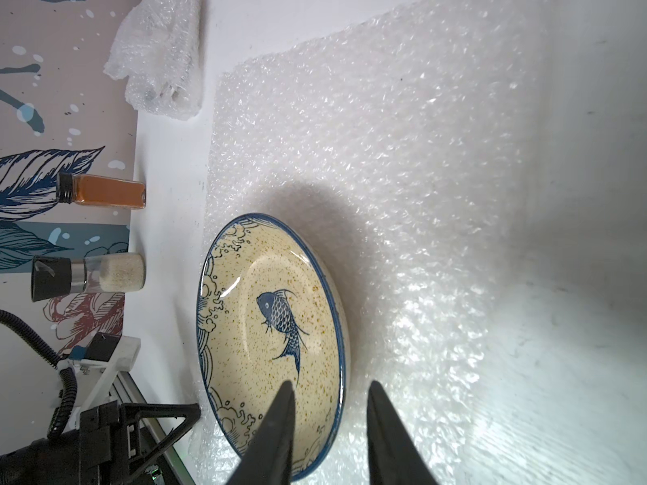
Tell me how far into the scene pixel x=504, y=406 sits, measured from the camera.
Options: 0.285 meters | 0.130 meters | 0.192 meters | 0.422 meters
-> 0.130 meters
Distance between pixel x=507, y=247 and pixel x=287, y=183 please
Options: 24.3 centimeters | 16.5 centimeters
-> 16.5 centimeters
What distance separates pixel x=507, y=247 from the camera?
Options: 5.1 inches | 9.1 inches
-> 5.1 inches
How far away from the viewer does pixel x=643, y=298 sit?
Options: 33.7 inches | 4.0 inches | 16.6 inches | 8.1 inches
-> 4.0 inches
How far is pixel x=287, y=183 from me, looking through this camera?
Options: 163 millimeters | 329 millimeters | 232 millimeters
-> 232 millimeters
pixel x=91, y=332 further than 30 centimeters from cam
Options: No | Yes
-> Yes
